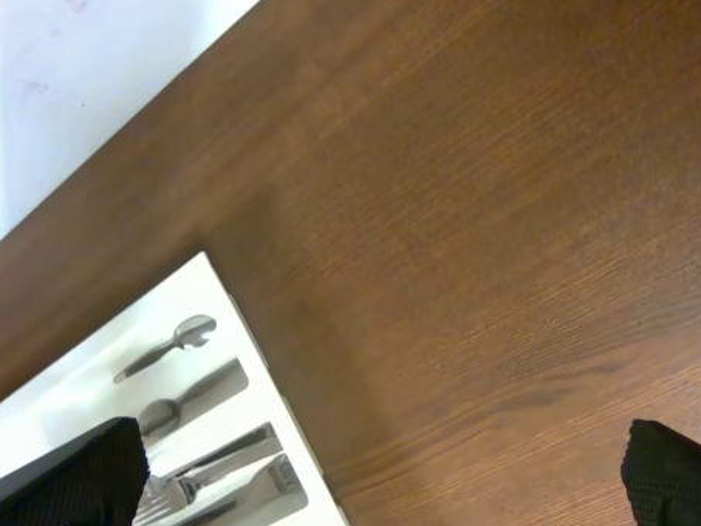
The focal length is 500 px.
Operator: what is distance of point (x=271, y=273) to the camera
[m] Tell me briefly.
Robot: From where the picture was taken, point (x=271, y=273) is about 0.452 metres away.
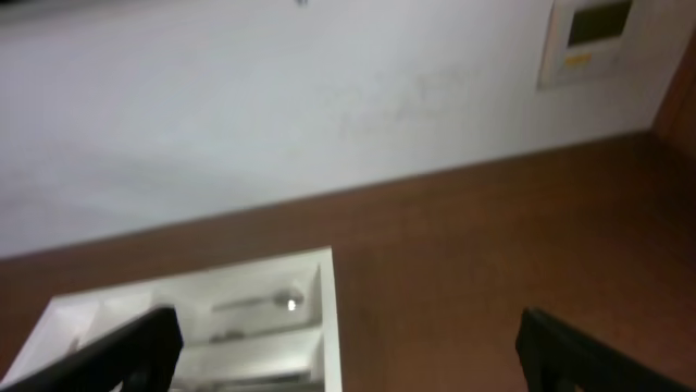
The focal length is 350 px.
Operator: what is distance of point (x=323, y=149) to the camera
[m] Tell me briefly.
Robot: From where the picture was taken, point (x=323, y=149) is about 0.616 metres away.
